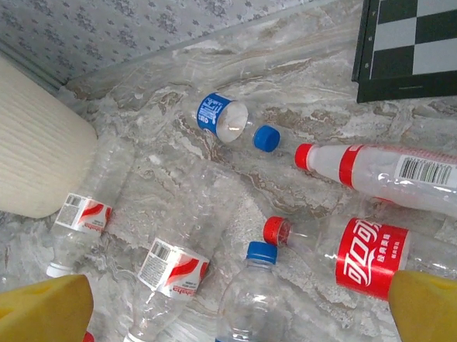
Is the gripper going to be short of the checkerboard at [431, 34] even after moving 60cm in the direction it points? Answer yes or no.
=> No.
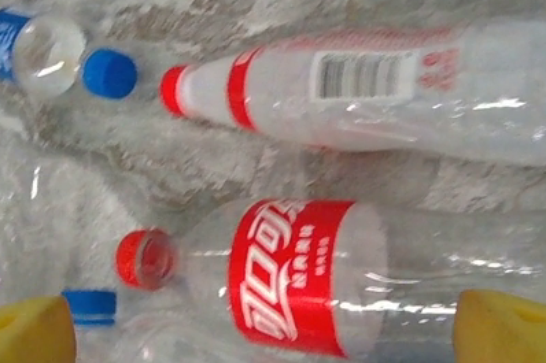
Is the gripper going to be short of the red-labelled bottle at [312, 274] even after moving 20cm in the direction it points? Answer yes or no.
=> No.
